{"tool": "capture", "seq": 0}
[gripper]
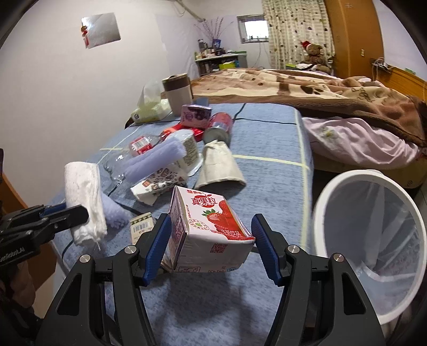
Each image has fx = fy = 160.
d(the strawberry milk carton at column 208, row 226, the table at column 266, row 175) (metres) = 0.162
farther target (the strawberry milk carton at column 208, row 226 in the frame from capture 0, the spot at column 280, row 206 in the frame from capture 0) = spot at column 280, row 206 in the frame from capture 0
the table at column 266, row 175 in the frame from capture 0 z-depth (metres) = 0.232
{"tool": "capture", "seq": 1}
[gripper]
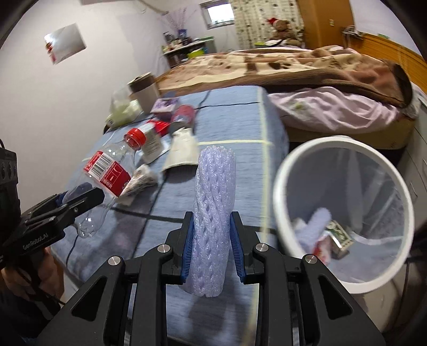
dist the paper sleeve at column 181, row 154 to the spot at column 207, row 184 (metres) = 0.146
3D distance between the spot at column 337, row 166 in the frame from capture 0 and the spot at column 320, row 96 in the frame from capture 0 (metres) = 0.407
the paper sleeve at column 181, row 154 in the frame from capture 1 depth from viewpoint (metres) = 0.252
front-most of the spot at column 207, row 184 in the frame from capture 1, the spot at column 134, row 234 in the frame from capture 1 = spot at column 207, row 184 in the frame from capture 1
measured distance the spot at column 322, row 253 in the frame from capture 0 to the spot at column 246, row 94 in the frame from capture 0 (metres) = 0.784
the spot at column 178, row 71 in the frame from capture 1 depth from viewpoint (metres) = 1.079
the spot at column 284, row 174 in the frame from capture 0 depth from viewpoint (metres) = 0.226
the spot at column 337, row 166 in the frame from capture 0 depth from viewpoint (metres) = 0.479
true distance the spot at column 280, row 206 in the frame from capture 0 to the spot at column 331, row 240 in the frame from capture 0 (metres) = 0.150
